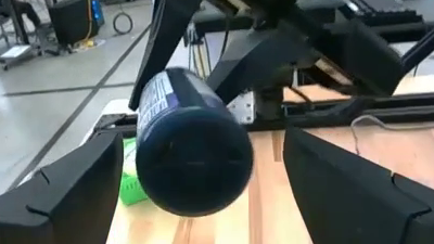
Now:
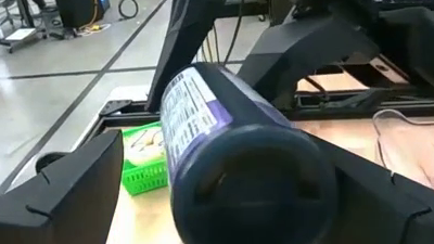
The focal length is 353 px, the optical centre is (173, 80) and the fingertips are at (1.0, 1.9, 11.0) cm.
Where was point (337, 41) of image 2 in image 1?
[287, 49]
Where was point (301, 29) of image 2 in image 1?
[255, 39]
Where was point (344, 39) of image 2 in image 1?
[292, 47]
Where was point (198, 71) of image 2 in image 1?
[167, 73]
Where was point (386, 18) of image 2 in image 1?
[330, 30]
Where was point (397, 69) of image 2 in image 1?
[343, 72]
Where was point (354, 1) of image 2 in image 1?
[300, 16]
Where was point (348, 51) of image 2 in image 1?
[296, 57]
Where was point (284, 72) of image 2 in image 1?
[243, 75]
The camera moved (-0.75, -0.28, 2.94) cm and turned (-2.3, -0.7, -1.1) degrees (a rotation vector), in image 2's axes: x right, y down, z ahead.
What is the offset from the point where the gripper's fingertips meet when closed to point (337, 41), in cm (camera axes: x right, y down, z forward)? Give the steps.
Match in image 1: (287, 49)
Lens distortion: small
Corrected for the turn = (287, 49) rotated by (2.3, 0.7, 1.1) degrees = (293, 37)
Shift in x = 293 - 337 = -44 px
Pixels from centre = 293 - 173 = 120 px
Depth = (focal length · move right - pixels from centre · move ahead) / shift = (353 · (-0.75) - 120 · 2.94) / (-44) = (-264.75 - 352.8) / (-44) = -617.55 / (-44) = 14.0 cm
Right of the camera = (x - centre x) · depth / focal length = (337 - 173) · 14.0 / 353 = 6.5 cm
Down from the camera = (y - centre y) · depth / focal length = (41 - 80) · 14.0 / 353 = -1.5 cm
Offset = (right, down, depth) - fingertips = (6.5, -1.5, 14.0) - (1.0, 1.9, 11.0) = (5.5, -3.4, 3.0) cm
Between the fingers? no
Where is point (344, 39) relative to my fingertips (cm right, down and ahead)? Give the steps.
Match in image 1: (292, 47)
Lens distortion: small
Corrected for the turn = (292, 47) rotated by (2.3, 0.7, 1.1) degrees = (298, 35)
Shift in x = 298 - 344 = -46 px
Pixels from centre = 298 - 173 = 125 px
Depth = (focal length · move right - pixels from centre · move ahead) / shift = (353 · (-0.75) - 125 · 2.94) / (-46) = (-264.75 - 367.5) / (-46) = -632.25 / (-46) = 13.7 cm
Right of the camera = (x - centre x) · depth / focal length = (344 - 173) · 13.7 / 353 = 6.6 cm
Down from the camera = (y - centre y) · depth / focal length = (39 - 80) · 13.7 / 353 = -1.6 cm
Offset = (right, down, depth) - fingertips = (6.6, -1.6, 13.7) - (1.0, 1.9, 11.0) = (5.6, -3.5, 2.7) cm
Between the fingers? no
